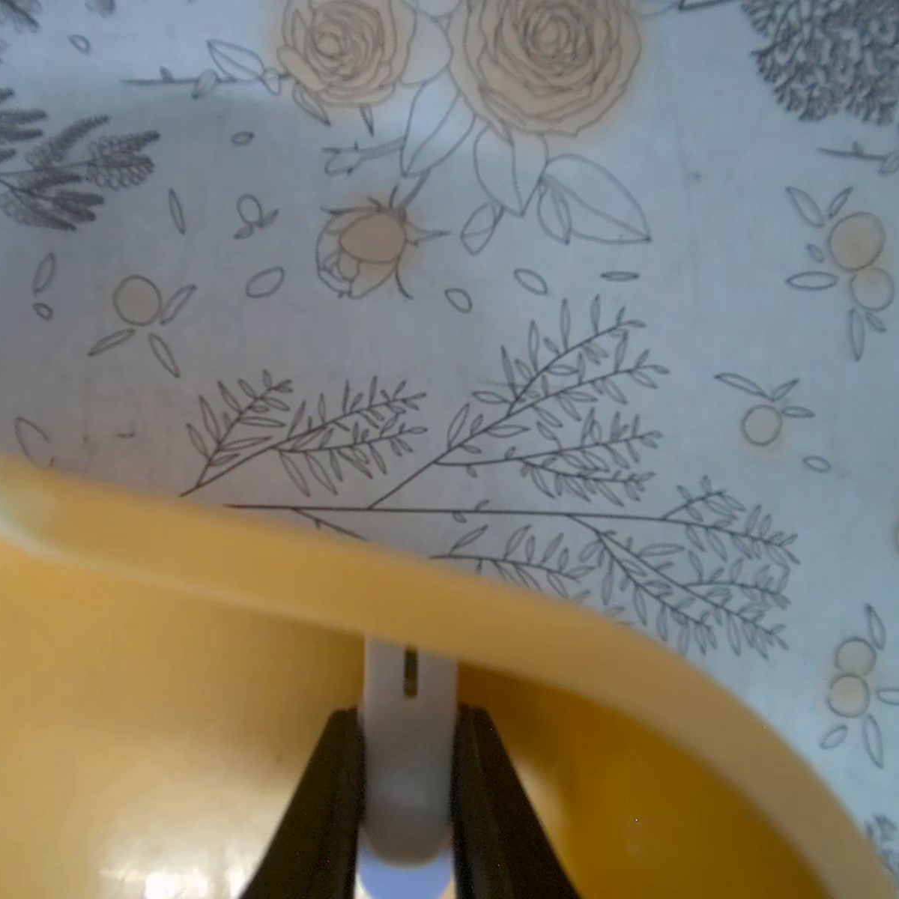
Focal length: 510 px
Estimate the straight-line distance from the gripper tips to the white drive at (407, 678). (Unit: inches) Reply in plain English.
Roughly 0.7 inches.

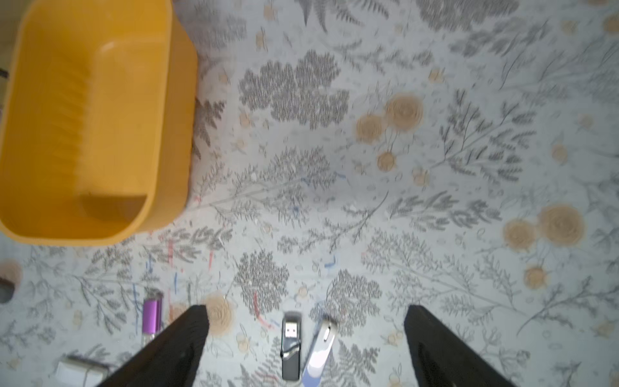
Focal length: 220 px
Estimate the straight-line distance from the gripper tips to the black drive at (291, 344). (Unit: inches) Reply in plain English.
Roughly 5.9 inches.

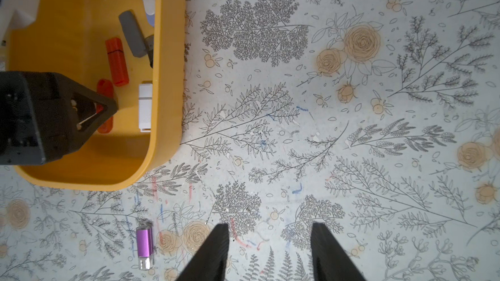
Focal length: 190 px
Estimate the straight-line distance from the gripper tips to the purple drive at (145, 244). (Unit: inches) Reply in plain English.
Roughly 8.8 inches.

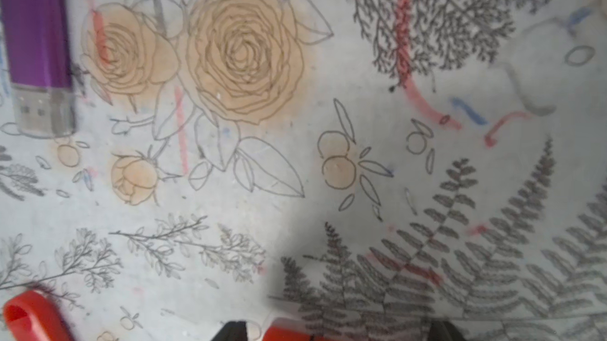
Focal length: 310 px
Estimate the straight-line distance from the gripper tips to the purple flash drive. (Unit: inches) Reply in plain English.
Roughly 5.0 inches.

